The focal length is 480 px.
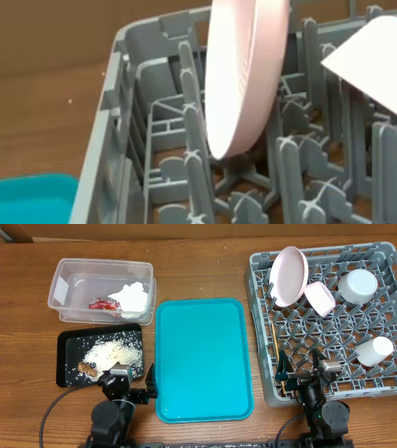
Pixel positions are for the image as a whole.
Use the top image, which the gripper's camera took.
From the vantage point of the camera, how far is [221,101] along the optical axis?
39.0 centimetres

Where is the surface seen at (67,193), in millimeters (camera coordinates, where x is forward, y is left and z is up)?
(400, 111, -69)

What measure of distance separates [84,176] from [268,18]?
13.3cm

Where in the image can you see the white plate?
[243,31]

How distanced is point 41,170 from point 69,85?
17.4 centimetres

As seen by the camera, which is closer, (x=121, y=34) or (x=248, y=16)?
(x=248, y=16)

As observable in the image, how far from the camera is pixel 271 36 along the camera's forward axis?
261 mm

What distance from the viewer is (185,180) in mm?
377

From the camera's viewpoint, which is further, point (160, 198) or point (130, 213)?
point (160, 198)

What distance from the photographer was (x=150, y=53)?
0.460 m

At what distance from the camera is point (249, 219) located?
0.331 metres

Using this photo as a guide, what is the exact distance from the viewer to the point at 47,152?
1.549ft

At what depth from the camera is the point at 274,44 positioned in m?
0.263

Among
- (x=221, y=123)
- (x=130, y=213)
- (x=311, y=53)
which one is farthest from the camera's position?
(x=311, y=53)

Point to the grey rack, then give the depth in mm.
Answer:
(106,176), 279 mm

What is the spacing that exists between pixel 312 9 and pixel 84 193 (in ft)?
1.073

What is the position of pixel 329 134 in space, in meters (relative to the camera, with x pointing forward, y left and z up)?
(0.402, -0.103, -0.017)

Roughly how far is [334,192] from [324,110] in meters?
0.102

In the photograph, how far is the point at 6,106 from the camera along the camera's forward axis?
580 millimetres
